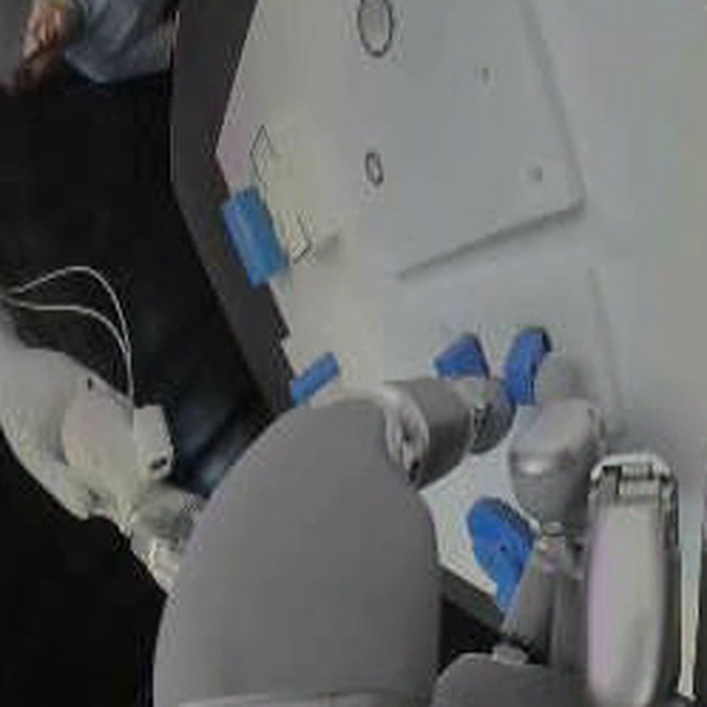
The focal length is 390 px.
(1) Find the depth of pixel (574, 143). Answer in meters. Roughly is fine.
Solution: Around 0.10 m.
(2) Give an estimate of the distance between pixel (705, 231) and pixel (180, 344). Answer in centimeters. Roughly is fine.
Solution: It comes to 107 cm.
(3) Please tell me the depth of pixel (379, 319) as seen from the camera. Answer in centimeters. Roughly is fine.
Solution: About 23 cm.
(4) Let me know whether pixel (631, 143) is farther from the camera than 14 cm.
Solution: no
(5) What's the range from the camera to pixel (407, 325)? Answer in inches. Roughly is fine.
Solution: 8 in or so.
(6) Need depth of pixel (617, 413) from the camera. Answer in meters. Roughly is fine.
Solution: Roughly 0.11 m from the viewpoint.
